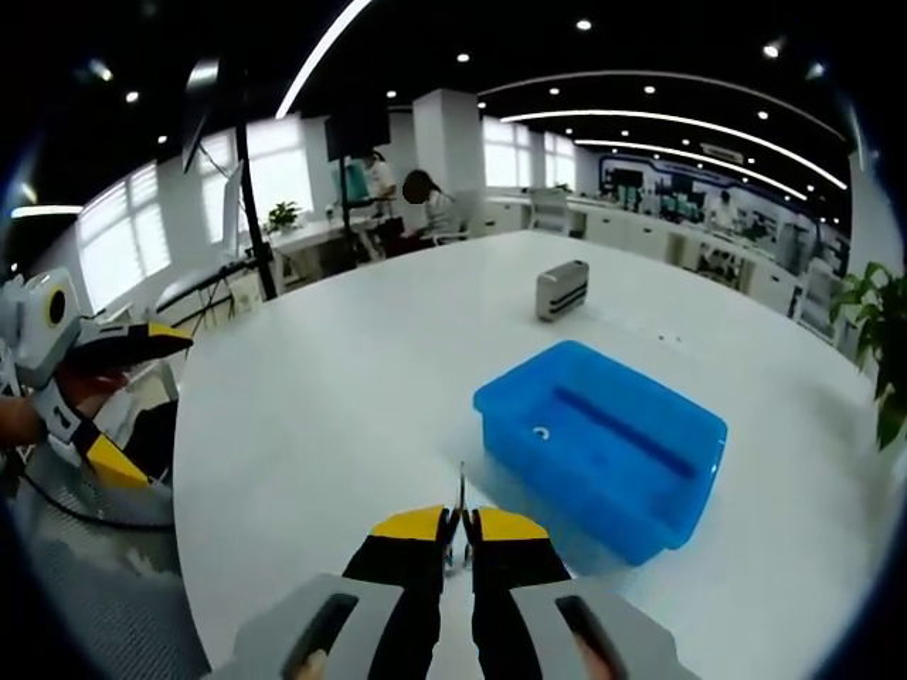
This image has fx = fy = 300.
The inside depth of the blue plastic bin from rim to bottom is 4.8 centimeters.
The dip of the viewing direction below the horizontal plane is 29°.
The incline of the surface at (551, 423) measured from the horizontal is 3°.
